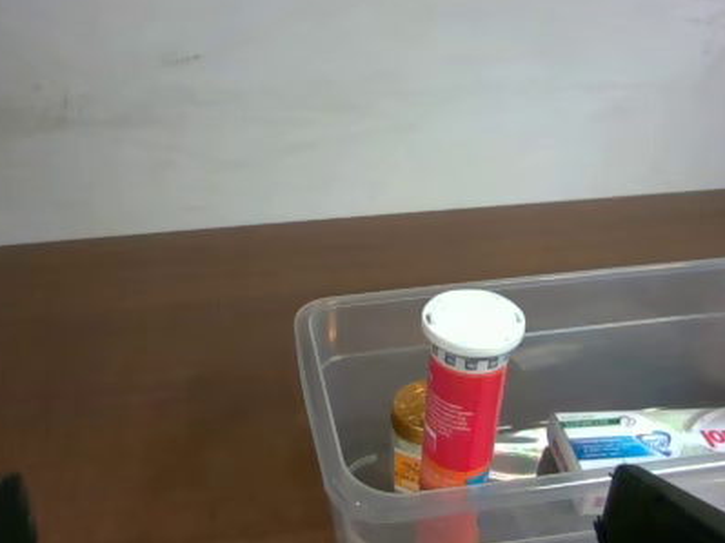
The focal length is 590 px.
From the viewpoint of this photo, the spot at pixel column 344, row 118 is 0.603 m away.
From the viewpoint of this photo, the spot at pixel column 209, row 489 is 0.315 m away.
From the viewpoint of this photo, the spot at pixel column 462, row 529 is 0.200 m away.
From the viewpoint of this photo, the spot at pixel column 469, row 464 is 0.222 m away.
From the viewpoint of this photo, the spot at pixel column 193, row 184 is 0.601 m away.
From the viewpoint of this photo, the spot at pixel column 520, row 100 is 0.632 m away.
